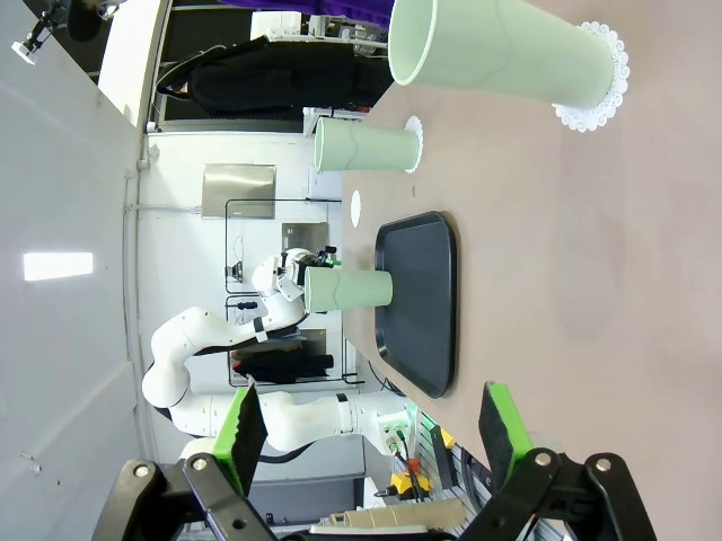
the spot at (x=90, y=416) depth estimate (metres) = 2.73
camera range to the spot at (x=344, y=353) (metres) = 4.45
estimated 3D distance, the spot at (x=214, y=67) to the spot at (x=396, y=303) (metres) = 2.03
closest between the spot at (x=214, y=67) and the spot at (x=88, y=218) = spot at (x=214, y=67)
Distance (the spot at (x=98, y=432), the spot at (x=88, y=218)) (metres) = 1.83
